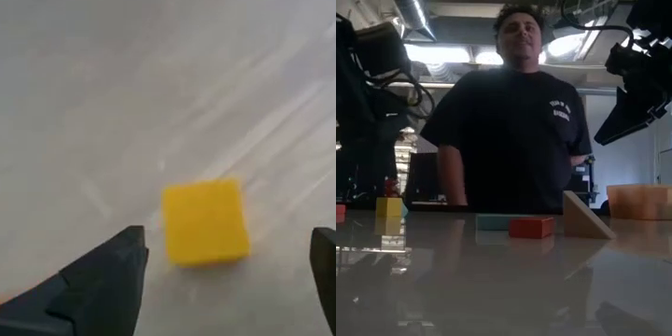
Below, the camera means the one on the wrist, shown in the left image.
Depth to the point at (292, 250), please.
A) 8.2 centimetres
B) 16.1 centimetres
B)
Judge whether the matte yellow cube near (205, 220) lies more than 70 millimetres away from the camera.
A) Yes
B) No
A)
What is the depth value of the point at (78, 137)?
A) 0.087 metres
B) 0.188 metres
B)
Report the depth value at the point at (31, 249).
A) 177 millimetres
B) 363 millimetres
A)
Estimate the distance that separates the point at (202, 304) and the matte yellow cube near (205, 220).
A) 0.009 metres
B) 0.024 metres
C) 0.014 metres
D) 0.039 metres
D)
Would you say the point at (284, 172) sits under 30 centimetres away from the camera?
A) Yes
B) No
A)
